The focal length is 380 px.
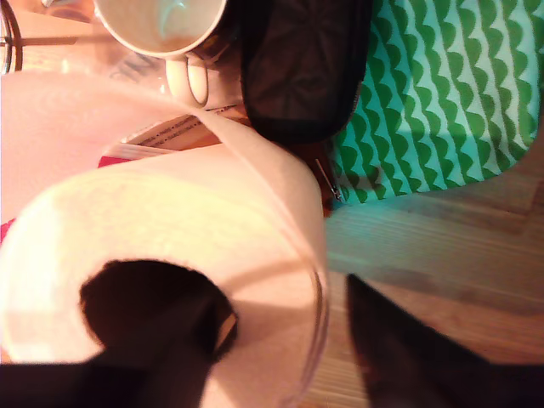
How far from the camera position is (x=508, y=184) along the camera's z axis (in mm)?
304

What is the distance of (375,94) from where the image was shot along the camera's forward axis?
290 mm

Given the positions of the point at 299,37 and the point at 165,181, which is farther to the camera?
the point at 299,37

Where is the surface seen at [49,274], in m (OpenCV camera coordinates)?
(-0.067, 0.020, 0.114)

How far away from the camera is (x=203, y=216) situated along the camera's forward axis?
106 mm

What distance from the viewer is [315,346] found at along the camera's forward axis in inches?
4.51

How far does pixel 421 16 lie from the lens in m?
0.26

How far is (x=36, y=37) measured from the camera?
0.32 meters

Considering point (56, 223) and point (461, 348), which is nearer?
point (461, 348)

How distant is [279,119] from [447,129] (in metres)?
0.12

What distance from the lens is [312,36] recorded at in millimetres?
240

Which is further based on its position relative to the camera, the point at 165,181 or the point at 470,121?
the point at 470,121

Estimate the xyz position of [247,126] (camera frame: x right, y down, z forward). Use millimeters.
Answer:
(-23, -61, 293)

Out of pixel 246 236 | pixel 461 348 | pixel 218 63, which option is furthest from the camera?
pixel 218 63

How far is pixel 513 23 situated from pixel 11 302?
299mm

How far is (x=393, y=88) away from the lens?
28.8 centimetres

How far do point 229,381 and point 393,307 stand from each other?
5.5 cm

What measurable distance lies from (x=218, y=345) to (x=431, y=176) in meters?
0.22

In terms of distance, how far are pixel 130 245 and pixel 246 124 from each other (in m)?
0.21

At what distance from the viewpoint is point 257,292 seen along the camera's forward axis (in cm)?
11.1

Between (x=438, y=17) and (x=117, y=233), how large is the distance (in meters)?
0.26

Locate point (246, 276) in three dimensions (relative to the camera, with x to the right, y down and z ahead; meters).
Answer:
(-0.009, 0.020, 0.110)

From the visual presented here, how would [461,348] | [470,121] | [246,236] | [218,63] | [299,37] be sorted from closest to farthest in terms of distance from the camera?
1. [461,348]
2. [246,236]
3. [299,37]
4. [470,121]
5. [218,63]
